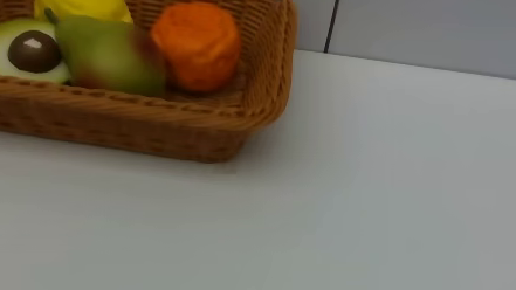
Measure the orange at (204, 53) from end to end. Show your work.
True size ≈ 7.2 cm
Edge pixels: (182, 3), (219, 86)
Size in pixels = √((219 - 182)² + (86 - 3)²) = 91 px
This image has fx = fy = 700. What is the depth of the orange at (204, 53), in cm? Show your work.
Depth = focal length × true size / size in pixels = 700 × 7.2 / 91 = 55.4 cm
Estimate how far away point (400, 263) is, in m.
0.50
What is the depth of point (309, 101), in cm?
62.0
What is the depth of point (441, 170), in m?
0.57
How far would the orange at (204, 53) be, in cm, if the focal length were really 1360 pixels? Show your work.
Depth = focal length × true size / size in pixels = 1360 × 7.2 / 91 = 107.6 cm
